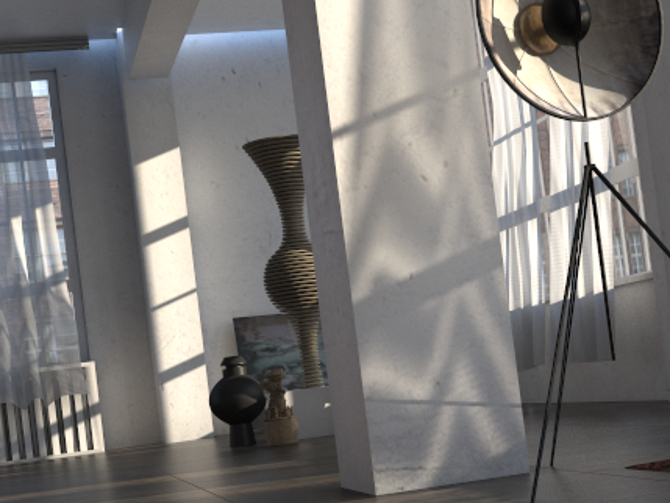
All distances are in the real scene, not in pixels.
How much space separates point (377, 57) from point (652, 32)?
3.23 ft

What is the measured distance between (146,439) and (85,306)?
142cm

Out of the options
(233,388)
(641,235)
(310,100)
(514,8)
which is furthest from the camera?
(233,388)

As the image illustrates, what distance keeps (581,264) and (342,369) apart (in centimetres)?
477

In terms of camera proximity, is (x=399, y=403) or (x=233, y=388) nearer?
(x=399, y=403)

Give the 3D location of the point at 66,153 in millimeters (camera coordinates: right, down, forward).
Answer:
(-2598, -938, 13645)

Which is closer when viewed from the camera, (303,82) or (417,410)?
(417,410)

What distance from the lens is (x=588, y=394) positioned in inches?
412

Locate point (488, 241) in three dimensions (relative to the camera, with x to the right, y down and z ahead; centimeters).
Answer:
(56, -4, 507)

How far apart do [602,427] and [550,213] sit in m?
3.34

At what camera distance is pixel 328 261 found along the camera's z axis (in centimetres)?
525

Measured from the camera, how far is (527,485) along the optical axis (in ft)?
14.9

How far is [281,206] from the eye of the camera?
10.8 meters

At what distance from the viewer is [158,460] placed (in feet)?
32.4

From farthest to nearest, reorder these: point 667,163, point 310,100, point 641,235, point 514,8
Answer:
point 641,235
point 667,163
point 310,100
point 514,8

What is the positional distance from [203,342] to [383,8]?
8957 mm

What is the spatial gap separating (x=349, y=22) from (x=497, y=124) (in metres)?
6.62

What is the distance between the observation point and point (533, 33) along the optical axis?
4765 millimetres

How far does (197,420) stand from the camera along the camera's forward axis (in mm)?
13259

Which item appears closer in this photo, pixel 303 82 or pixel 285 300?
pixel 303 82

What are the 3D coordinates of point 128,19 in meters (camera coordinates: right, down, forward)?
(-1.84, -2.07, 12.65)

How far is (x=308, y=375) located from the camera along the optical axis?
422 inches

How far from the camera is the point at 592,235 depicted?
9459 mm
